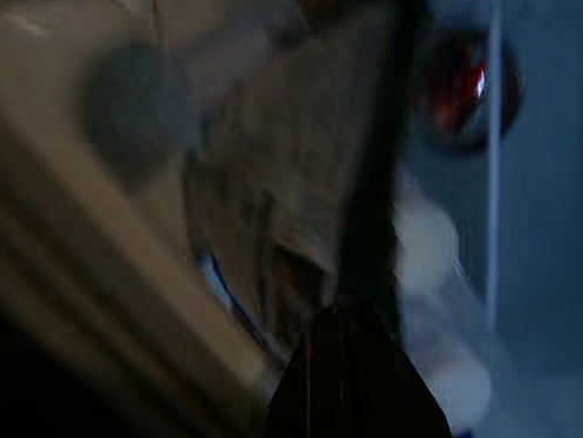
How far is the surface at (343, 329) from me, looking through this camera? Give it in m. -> 0.092 metres
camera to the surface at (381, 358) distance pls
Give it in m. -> 0.081 metres
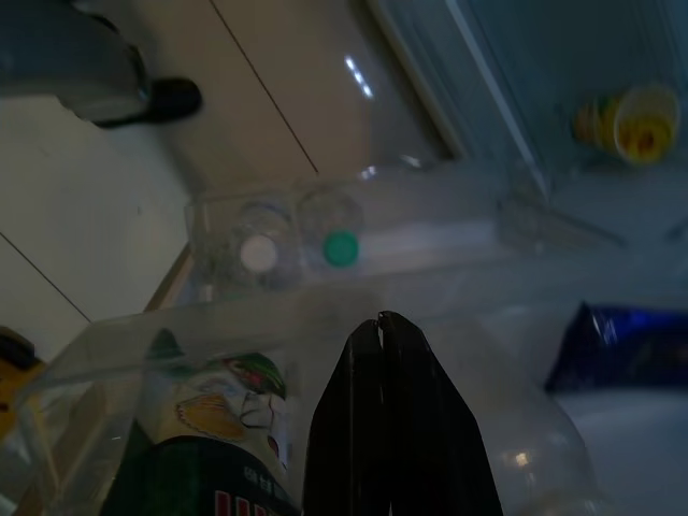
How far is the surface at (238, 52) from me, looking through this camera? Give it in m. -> 0.734 metres
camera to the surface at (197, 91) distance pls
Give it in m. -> 0.752 metres
